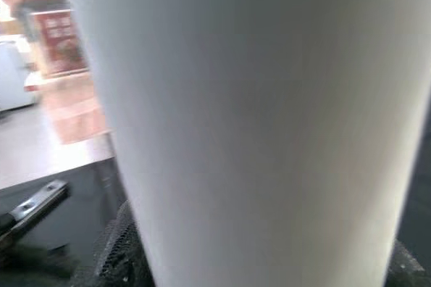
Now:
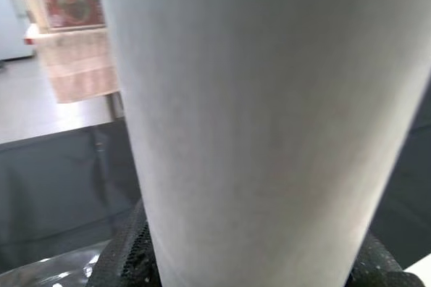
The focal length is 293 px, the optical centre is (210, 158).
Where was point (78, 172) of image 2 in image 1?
[86, 211]
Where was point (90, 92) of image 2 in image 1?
[95, 130]
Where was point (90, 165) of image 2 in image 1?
[98, 202]
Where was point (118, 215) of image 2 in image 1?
hidden
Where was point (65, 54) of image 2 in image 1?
[68, 96]
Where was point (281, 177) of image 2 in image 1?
out of view
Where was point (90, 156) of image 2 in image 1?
[98, 192]
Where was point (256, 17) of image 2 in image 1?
out of view
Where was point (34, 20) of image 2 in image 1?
[37, 66]
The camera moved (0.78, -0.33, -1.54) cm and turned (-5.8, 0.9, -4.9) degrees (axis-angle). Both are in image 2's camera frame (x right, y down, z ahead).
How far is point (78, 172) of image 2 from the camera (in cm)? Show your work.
In image 1: (86, 211)
Lens distortion: small
Without the rotation = (86, 211) rotated by (5.8, -0.9, 4.9) degrees = (79, 170)
Parallax in y = 170 - 172 = -2 px, too small to triangulate
Estimated depth ~ 31.1 cm
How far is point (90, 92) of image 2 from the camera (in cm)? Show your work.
In image 1: (95, 130)
Lens distortion: small
Without the rotation = (95, 130) rotated by (5.8, -0.9, 4.9) degrees = (92, 89)
Parallax in y = 89 - 92 = -3 px, too small to triangulate
Estimated depth ~ 86.0 cm
